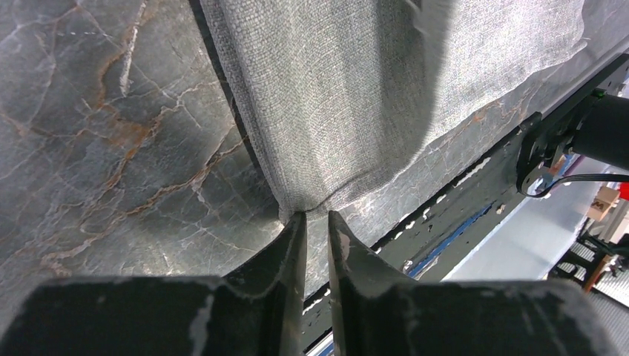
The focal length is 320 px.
Prompt: Tell me how far into the scene pixel (11, 129) sits, measured from the camera. (Unit: inches) A rough figure will do.
Response: 3 inches

Prompt: Guess how far pixel (529, 168) is from the lens. (Unit: inches) A rough figure will do.
Response: 12 inches

Prompt: Between pixel (470, 199) and pixel (274, 139), which is nearer the lens?
Response: pixel (274, 139)

Prompt: I want to know how far pixel (35, 175) is from the camera. (Unit: inches) A rough figure will do.
Response: 3 inches

Prompt: From the camera, how far is pixel (35, 176) (inches)? A rough figure will do.
Response: 3 inches

Prompt: Not the pixel distance, the real one: how far is pixel (529, 168) from pixel (35, 176) (inches)? A rough figure will do.
Response: 14 inches

